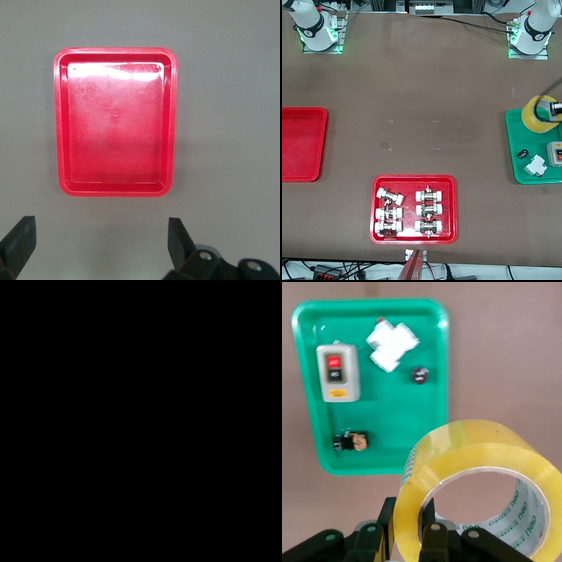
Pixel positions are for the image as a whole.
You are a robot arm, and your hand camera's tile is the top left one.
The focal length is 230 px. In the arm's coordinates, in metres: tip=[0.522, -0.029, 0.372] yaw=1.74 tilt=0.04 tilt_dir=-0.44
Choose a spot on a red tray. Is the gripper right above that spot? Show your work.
Red tray: pixel (116, 53)
Going straight down, the gripper lands at: (117, 142)
Error right in the picture ≈ 0.002 m
Error up in the picture ≈ 0.194 m
Picture right, in the arm's axes = (cos(yaw), sin(yaw)) = (cos(1.74), sin(1.74)) = (-0.168, 0.986)
Picture up, in the arm's axes = (-sin(yaw), cos(yaw)) = (-0.986, -0.168)
Move = error right × picture right + error up × picture up = 0.002 × (-0.168, 0.986) + 0.194 × (-0.986, -0.168) = (-0.192, -0.031) m
New position = tip + move = (0.522, -0.029) + (-0.192, -0.031) = (0.330, -0.060) m
Length of the move = √((-0.192)² + (-0.031)²) = 0.194 m
Lined up (within 0.02 m)? 0.194 ≥ 0.02, so no
